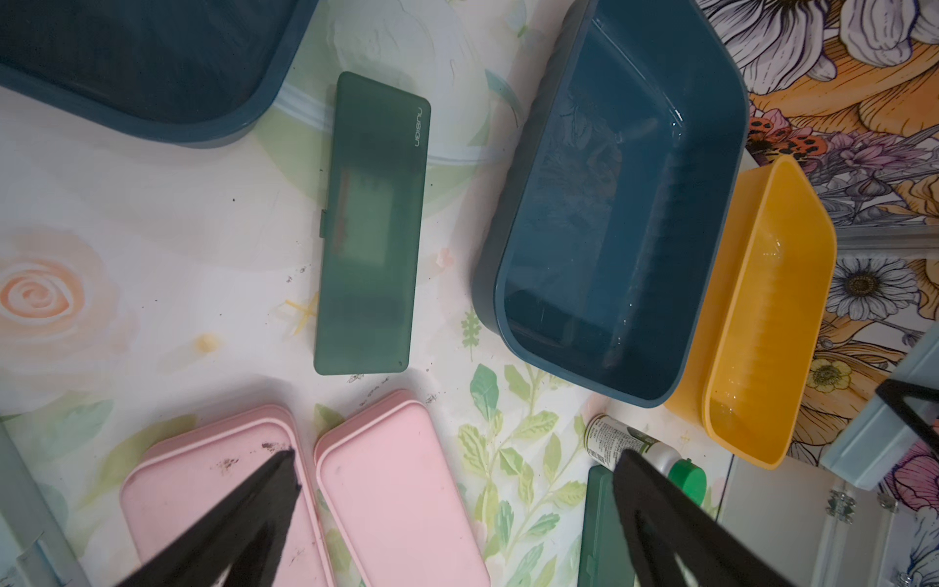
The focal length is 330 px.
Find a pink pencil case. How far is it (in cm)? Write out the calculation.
Location: (386, 484)
Edge pixels: (338, 528), (454, 484)
Span in pixels = √((454 - 338)² + (528 - 484)²) = 124 px
Actual span ≈ 8.8 cm
Distance from the camera = focal length · actual span / span in pixels = 330 · 8.8 / 124 = 23.4 cm
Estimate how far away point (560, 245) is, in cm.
34.0
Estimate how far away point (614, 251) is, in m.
0.38
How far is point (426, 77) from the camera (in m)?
0.27
